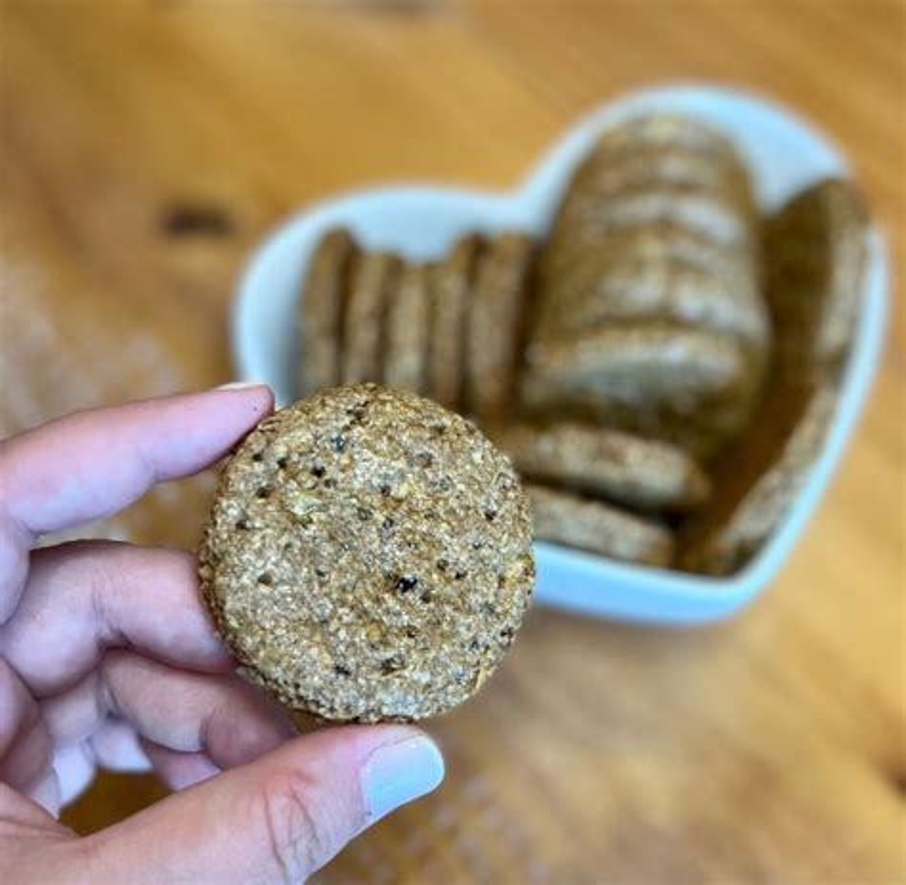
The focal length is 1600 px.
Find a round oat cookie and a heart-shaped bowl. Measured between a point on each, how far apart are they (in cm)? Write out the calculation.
Round oat cookie: pixel (367, 557), depth ≈ 25.9 cm
Heart-shaped bowl: pixel (532, 211), depth ≈ 41.1 cm
Difference in the image plane ≈ 8.5 cm
Depth difference = 41.1 − 25.9 = 15.2 cm
Total distance = √(difference in the image plane² + depth difference²) = √(8.5² + 15.2²) = 17.4 cm
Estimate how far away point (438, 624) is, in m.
0.259
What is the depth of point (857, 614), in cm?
37.4
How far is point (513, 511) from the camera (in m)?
0.265
